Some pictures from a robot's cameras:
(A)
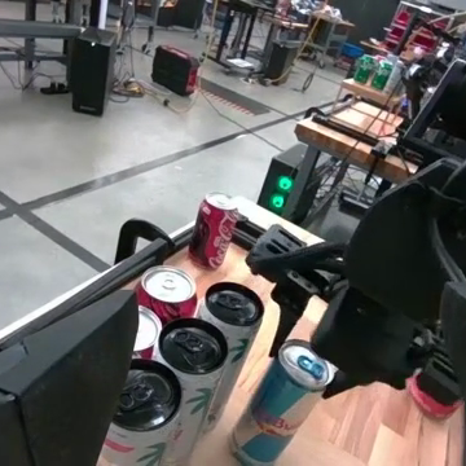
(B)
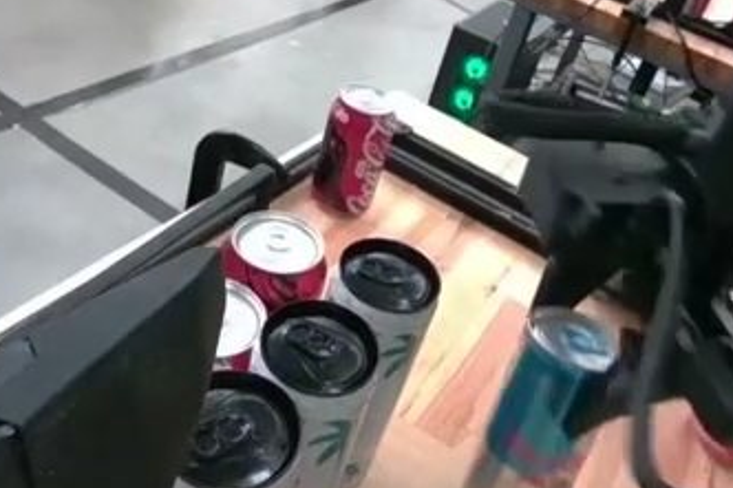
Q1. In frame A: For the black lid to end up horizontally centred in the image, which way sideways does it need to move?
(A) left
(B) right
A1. B

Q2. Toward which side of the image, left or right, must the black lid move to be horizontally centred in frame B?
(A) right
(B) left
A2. A

